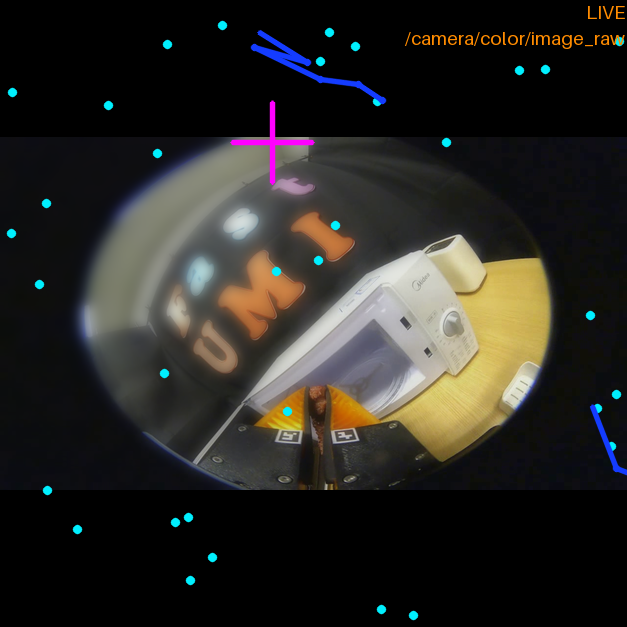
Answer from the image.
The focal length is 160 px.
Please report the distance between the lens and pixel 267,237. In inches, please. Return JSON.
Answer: {"value_in": 25.0}
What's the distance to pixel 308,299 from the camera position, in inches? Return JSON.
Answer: {"value_in": 26.3}
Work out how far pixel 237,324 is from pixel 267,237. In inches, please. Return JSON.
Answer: {"value_in": 19.4}
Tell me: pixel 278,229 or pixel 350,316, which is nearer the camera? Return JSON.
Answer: {"value": "pixel 350,316"}
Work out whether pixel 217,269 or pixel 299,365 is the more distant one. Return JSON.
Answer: {"value": "pixel 217,269"}
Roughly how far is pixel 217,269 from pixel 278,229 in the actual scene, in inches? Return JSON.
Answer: {"value_in": 15.3}
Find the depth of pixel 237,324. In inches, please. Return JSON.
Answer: {"value_in": 27.4}
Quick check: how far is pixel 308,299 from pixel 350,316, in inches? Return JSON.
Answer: {"value_in": 18.8}
